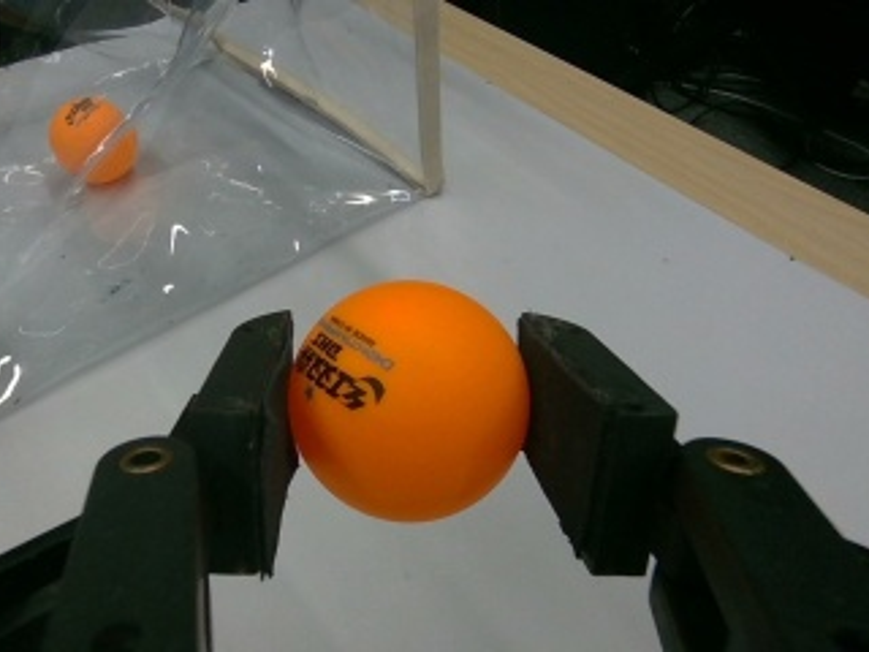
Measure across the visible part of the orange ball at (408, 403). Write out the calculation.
Real span: about 3.6 cm
Endpoints: (408, 281), (408, 520)
Span in the image = 520 - 281 = 239 px
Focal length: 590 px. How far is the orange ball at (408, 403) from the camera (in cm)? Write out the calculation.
Depth = focal length * real span / span in the image = 590 * 3.6 / 239 = 8.9 cm
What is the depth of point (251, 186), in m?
0.310
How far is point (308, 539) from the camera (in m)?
0.190
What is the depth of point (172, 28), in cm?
39.4
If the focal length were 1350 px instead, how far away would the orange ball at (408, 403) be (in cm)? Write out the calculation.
Depth = focal length * real span / span in the image = 1350 * 3.6 / 239 = 20.3 cm
